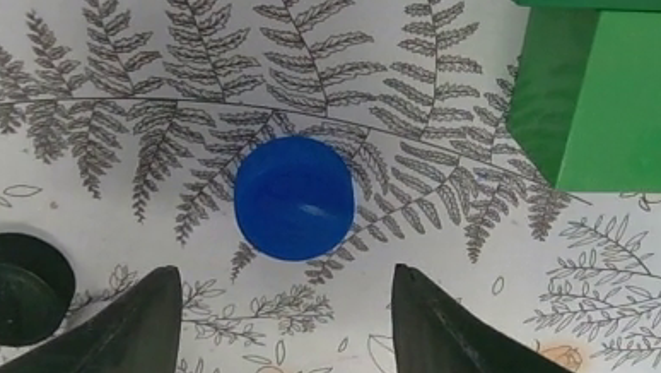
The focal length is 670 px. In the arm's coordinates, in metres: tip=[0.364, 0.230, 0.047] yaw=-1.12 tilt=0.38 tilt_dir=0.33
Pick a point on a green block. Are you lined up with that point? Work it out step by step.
Green block: at (624, 93)
Where the gripper would land: (284, 239)
Gap right in the picture ~ 0.066 m
Gap up in the picture ~ 0.042 m
Picture right, in the arm's axes = (cos(yaw), sin(yaw)) = (cos(-1.12), sin(-1.12)) = (0.436, -0.900)
Picture up, in the arm's axes = (-sin(yaw), cos(yaw)) = (0.900, 0.436)
Move = gap right * picture right + gap up * picture up = 0.066 * (0.436, -0.900) + 0.042 * (0.900, 0.436) = (0.067, -0.041) m
Target = tip + move = (0.364, 0.230) + (0.067, -0.041) = (0.431, 0.189) m
Length of the move = sqrt(0.067**2 + (-0.041)**2) = 0.079 m
Lined up (within 0.02 m)? 0.079 >= 0.02, so no
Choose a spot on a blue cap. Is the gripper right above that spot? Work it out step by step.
Blue cap: at (294, 183)
Where the gripper would land: (284, 239)
Gap right in the picture ~ 0.002 m
Gap up in the picture ~ 0.014 m
Picture right, in the arm's axes = (cos(yaw), sin(yaw)) = (cos(-1.12), sin(-1.12)) = (0.436, -0.900)
Picture up, in the arm's axes = (-sin(yaw), cos(yaw)) = (0.900, 0.436)
Move = gap right * picture right + gap up * picture up = 0.002 * (0.436, -0.900) + 0.014 * (0.900, 0.436) = (0.013, 0.004) m
Target = tip + move = (0.364, 0.230) + (0.013, 0.004) = (0.377, 0.234) m
Length of the move = sqrt(0.013**2 + 0.004**2) = 0.014 m
Lined up (within 0.02 m)? 0.014 < 0.02, so yes
